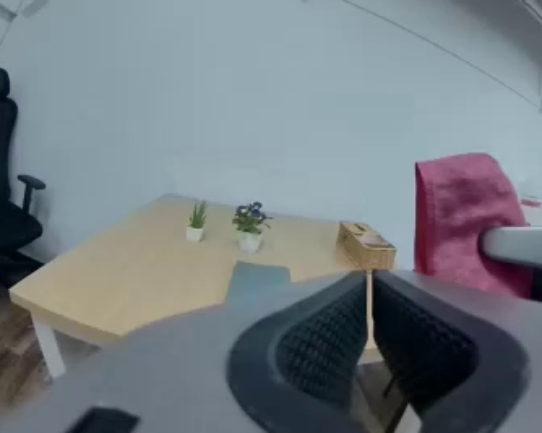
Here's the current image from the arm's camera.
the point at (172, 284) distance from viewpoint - 24 inches
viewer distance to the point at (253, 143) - 54 inches
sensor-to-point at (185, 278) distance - 25 inches
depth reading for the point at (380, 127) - 52 inches
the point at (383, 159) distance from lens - 54 inches
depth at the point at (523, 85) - 47 inches
